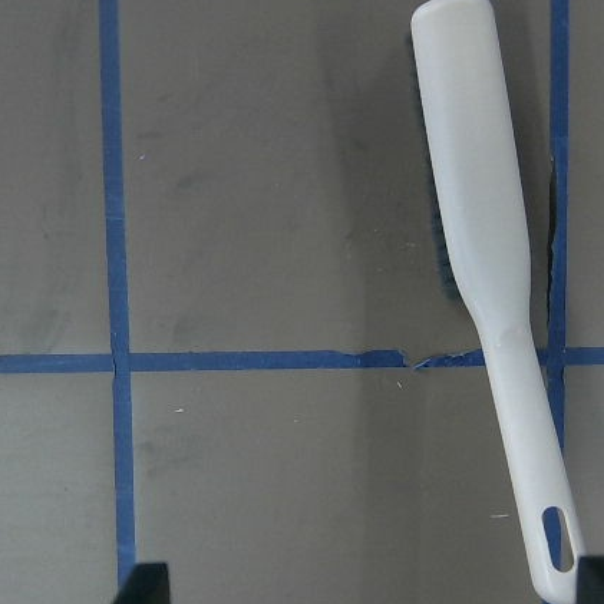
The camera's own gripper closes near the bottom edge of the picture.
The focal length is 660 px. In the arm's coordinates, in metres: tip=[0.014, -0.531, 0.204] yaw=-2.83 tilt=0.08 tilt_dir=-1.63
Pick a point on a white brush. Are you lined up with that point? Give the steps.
White brush: at (455, 39)
Going straight down, the gripper lands at: (332, 433)
Gap right in the picture ≈ 0.057 m
Gap up in the picture ≈ 0.189 m
Picture right, in the arm's axes = (cos(yaw), sin(yaw)) = (cos(-2.83), sin(-2.83)) = (-0.952, -0.307)
Picture up, in the arm's axes = (-sin(yaw), cos(yaw)) = (0.307, -0.952)
Move = gap right · picture right + gap up · picture up = 0.057 · (-0.952, -0.307) + 0.189 · (0.307, -0.952) = (0.004, -0.197) m
Target = tip + move = (0.014, -0.531) + (0.004, -0.197) = (0.018, -0.728) m
Distance to move = √(0.004² + (-0.197)²) = 0.197 m
Lined up (within 0.02 m)? 0.197 ≥ 0.02, so no
